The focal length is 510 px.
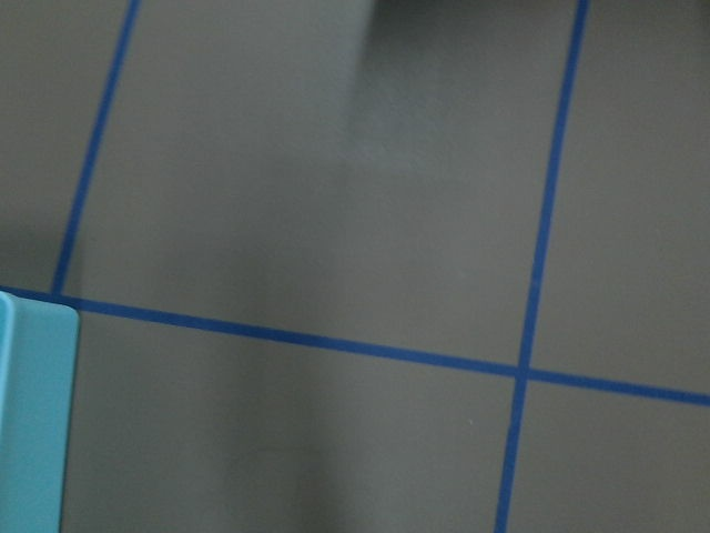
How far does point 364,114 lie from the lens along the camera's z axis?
1.443 ft

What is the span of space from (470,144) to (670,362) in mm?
247

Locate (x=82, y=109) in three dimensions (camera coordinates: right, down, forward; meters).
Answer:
(-0.235, -0.134, 0.441)

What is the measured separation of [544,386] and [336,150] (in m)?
0.26

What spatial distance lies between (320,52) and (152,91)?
0.488 ft

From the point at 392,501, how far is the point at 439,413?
8.1 cm

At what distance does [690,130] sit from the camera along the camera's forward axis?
435mm

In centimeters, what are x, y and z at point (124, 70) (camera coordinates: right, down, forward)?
(-19.9, -16.8, 44.1)

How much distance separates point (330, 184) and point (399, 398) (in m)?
0.19

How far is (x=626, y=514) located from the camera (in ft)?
1.37

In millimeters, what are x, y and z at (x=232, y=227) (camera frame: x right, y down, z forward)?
(-104, -32, 433)

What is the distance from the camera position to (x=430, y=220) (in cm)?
43.4

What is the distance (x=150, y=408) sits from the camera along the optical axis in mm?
425

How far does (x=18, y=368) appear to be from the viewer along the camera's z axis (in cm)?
34.5

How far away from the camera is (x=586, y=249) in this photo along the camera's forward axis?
1.415 ft

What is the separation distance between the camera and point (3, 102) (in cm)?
44.2

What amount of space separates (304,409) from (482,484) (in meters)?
0.16

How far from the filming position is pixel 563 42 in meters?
0.44
